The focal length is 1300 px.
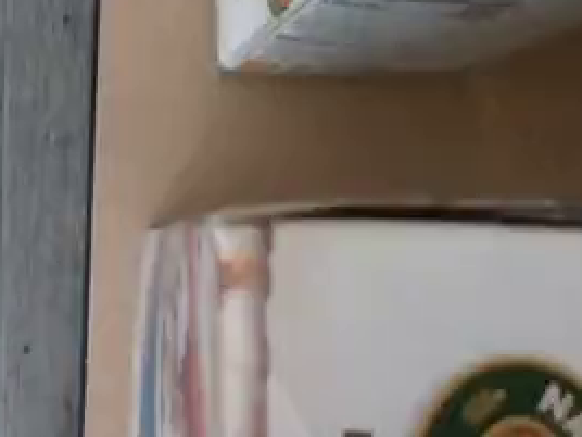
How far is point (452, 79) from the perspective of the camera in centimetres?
32.8

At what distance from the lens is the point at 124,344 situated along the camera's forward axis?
1.025 feet

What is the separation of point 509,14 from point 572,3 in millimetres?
11

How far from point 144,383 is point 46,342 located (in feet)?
0.38

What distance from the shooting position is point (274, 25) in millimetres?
252

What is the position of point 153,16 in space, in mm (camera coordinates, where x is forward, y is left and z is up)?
(319, 34, 50)

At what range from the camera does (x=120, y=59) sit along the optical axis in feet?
1.04

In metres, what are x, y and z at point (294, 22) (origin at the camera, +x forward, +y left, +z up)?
(0.246, -0.001, 0.037)

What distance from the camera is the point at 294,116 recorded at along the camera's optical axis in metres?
0.32

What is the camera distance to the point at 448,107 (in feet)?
1.07

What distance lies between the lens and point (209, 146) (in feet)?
1.05

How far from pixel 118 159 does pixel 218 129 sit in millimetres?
26

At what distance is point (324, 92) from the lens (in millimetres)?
323

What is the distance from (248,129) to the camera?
0.32 meters

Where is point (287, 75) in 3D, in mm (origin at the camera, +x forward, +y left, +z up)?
(321, 1, 35)
